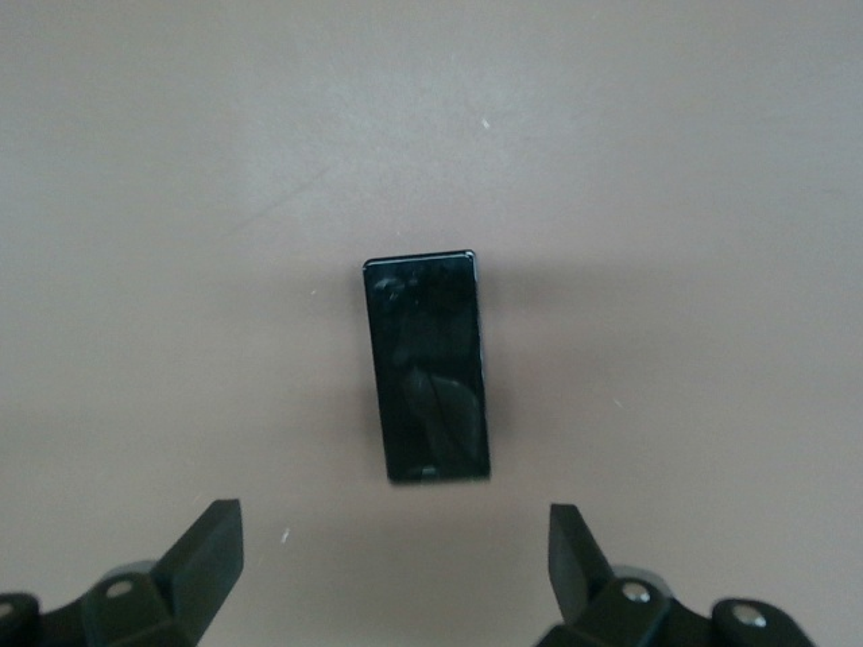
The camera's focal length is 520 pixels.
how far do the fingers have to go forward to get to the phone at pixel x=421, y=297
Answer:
17.5 cm
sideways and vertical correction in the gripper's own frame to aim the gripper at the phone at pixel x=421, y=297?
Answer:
0.4 cm to the right and 5.8 cm up
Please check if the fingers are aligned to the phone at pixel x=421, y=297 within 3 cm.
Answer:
no
